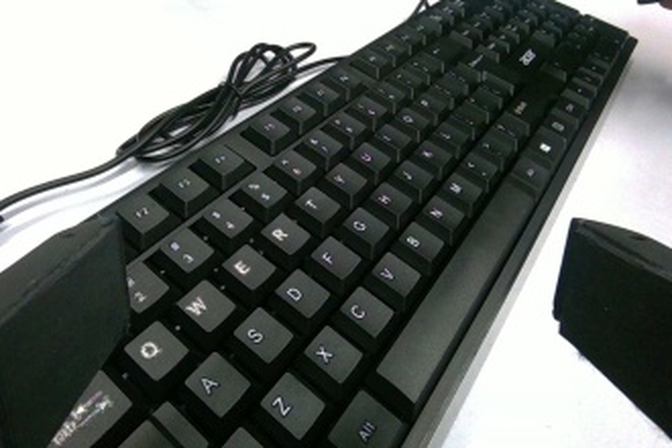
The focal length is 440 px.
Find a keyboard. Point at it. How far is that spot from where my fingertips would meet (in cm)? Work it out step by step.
Where the fingertips would meet: pixel (339, 233), depth ≈ 11.4 cm
Keyboard: pixel (328, 237), depth ≈ 16.0 cm
Ahead = object depth − fingertip depth = 16.0 − 11.4 = 4.6 cm
Right of the fingertips ≈ 0.0 cm
Down from the fingertips ≈ 0.5 cm
Total distance = √(ahead² + right² + down²) = √(4.6² + 0.0² + 0.5²) = 4.6 cm
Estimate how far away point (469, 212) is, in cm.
18.2
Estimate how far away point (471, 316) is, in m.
0.152
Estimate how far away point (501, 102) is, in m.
0.238
